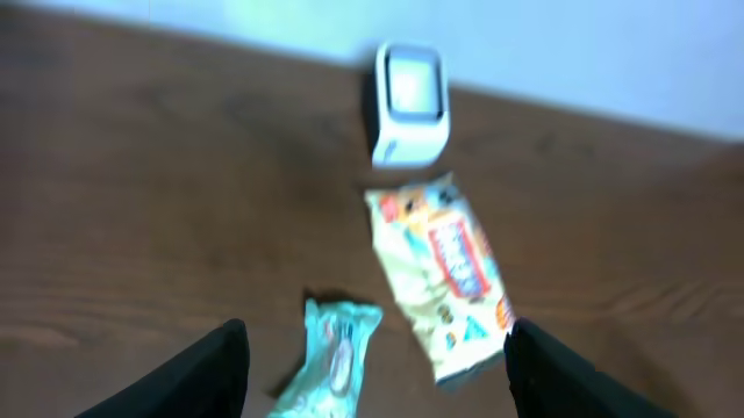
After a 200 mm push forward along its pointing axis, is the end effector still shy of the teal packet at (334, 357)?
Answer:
No
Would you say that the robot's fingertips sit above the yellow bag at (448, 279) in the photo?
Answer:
No.
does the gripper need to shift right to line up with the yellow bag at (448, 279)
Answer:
Yes
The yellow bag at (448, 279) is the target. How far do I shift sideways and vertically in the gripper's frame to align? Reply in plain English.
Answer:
To center the yellow bag at (448, 279) on the tool axis, the gripper moves 78 mm right and 171 mm down.
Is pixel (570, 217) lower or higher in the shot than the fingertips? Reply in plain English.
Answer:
In the shot, pixel (570, 217) appears higher than the fingertips.
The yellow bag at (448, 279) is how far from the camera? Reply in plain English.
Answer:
Measured from the camera, the yellow bag at (448, 279) is 401 mm away.
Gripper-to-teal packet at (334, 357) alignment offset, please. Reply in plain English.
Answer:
You point straight at the teal packet at (334, 357) after moving 35 mm left and 187 mm down.
